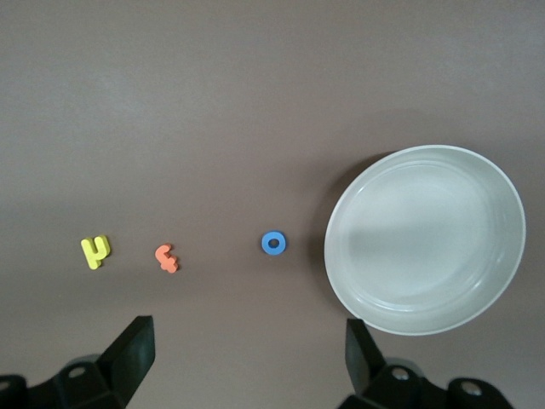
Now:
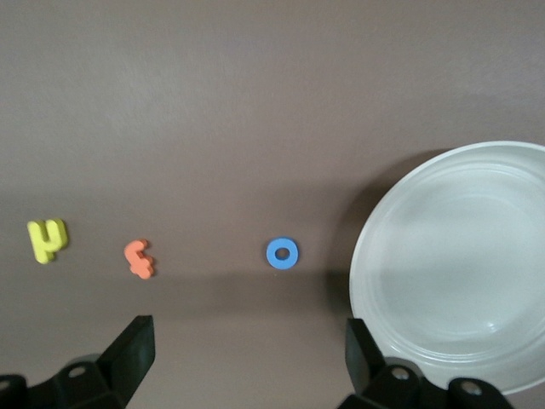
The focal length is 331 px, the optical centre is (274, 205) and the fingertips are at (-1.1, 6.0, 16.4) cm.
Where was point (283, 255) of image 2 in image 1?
[274, 244]
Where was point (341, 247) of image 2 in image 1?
[318, 233]
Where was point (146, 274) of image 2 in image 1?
[173, 269]
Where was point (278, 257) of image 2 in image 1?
[270, 246]
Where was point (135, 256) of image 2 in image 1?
[164, 257]
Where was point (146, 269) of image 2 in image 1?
[172, 266]
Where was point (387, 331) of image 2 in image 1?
[354, 287]
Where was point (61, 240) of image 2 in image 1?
[106, 250]
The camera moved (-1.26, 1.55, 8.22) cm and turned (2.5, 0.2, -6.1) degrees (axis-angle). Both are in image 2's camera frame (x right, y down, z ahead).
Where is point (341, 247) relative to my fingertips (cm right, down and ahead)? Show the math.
In image 1: (318, 233)
Lens distortion: small
Corrected for the turn = (318, 233) rotated by (-2.5, -0.2, 6.1) degrees = (313, 252)
Shift in x = 313 - 341 = -28 px
Pixels from centre = 313 - 274 = 39 px
Depth = (focal length × move right - pixels from centre × move ahead) / shift = (331 × (-1.26) - 39 × 8.22) / (-28) = (-417.06 - 320.58) / (-28) = -737.64 / (-28) = 26.3 cm
Right of the camera = (x - centre x) × depth / focal length = (341 - 274) × 26.3 / 331 = 5.3 cm
Down from the camera = (y - centre y) × depth / focal length = (247 - 205) × 26.3 / 331 = 3.3 cm
From the fingertips = (right, down, depth) - fingertips = (5.3, 3.3, 26.3) - (-1.1, 6.0, 16.4) = (6.4, -2.7, 9.9) cm
Between the fingers? no
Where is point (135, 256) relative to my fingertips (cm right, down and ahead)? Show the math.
In image 1: (164, 257)
Lens distortion: small
Corrected for the turn = (164, 257) rotated by (-2.5, -0.2, 6.1) degrees = (156, 260)
Shift in x = 156 - 135 = 21 px
Pixels from centre = 156 - 274 = -118 px
Depth = (focal length × move right - pixels from centre × move ahead) / shift = (331 × (-1.26) - (-118) × 8.22) / 21 = (-417.06 - (-969.96)) / 21 = 552.9 / 21 = 26.3 cm
Right of the camera = (x - centre x) × depth / focal length = (135 - 274) × 26.3 / 331 = -11.0 cm
Down from the camera = (y - centre y) × depth / focal length = (256 - 205) × 26.3 / 331 = 4.1 cm
From the fingertips = (right, down, depth) - fingertips = (-11.0, 4.1, 26.3) - (-1.1, 6.0, 16.4) = (-9.9, -1.9, 9.9) cm
Between the fingers? no
